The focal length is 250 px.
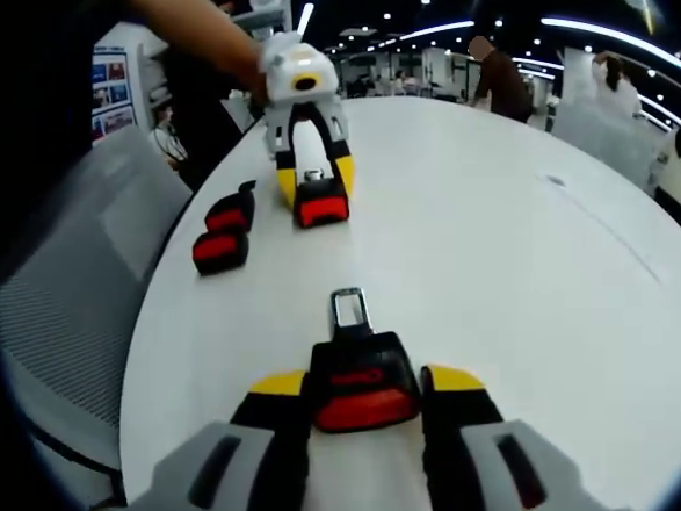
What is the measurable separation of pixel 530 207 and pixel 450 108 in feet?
3.202

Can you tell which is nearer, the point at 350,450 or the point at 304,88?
the point at 350,450

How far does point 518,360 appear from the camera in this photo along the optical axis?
0.110 m

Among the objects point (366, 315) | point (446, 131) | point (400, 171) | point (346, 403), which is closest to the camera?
point (346, 403)

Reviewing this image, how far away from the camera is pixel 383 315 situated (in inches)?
6.04

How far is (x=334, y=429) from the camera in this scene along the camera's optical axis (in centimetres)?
9.0

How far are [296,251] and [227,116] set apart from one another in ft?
3.706

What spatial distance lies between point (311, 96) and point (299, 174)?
0.470 ft

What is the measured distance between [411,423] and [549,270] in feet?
0.573

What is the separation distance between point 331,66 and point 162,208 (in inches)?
12.54

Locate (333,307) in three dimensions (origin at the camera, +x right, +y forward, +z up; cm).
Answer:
(-0.5, 15.8, -3.4)

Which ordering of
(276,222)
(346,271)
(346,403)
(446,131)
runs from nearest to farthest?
(346,403) < (346,271) < (276,222) < (446,131)

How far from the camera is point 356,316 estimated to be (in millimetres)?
152

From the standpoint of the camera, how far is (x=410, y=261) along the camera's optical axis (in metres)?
0.188

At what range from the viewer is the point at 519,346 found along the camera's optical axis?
0.116 meters

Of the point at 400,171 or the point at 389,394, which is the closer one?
the point at 389,394

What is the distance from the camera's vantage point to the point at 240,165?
0.471 meters

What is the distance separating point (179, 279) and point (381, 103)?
122.3 centimetres

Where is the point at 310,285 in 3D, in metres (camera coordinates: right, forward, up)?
(-0.023, 0.182, -0.022)

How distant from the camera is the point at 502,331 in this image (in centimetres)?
12.7

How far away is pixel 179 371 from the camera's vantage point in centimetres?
13.3

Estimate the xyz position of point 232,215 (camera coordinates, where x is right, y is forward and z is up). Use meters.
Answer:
(-0.112, 0.234, 0.042)

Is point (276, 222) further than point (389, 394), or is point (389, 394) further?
point (276, 222)
